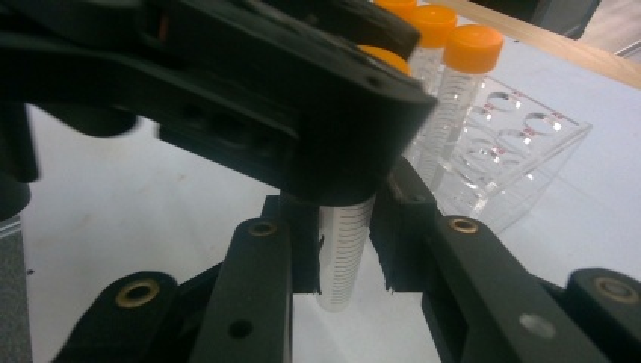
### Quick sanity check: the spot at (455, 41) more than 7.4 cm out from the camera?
Yes

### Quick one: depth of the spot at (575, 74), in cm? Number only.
32.5

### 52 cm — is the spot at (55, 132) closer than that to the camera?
Yes

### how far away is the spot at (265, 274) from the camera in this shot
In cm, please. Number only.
6.0

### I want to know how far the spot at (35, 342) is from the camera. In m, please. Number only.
0.171

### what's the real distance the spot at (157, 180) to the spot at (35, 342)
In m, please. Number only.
0.115

